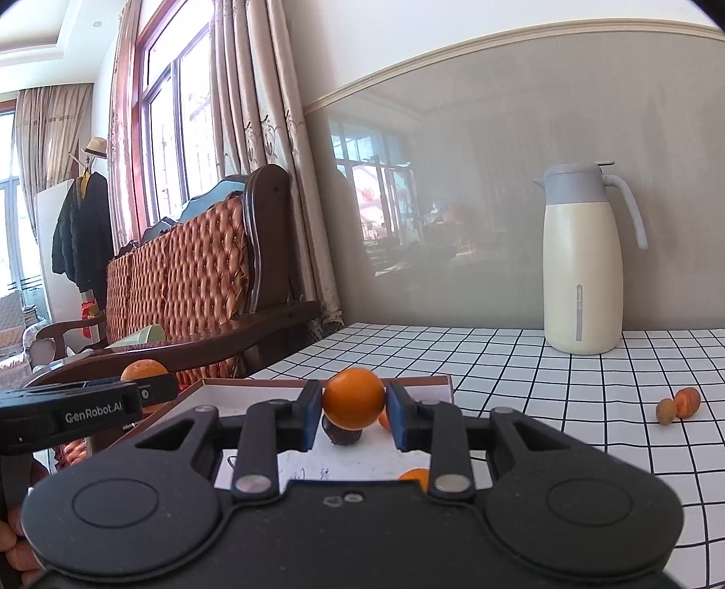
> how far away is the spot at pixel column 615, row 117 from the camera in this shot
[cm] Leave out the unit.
37
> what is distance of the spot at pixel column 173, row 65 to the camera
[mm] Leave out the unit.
1235
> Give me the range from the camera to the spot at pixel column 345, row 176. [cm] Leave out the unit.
73
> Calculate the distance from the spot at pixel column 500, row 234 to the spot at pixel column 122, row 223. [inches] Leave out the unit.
76
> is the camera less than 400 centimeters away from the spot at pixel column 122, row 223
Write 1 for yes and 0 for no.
1
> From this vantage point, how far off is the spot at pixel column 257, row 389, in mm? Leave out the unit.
405
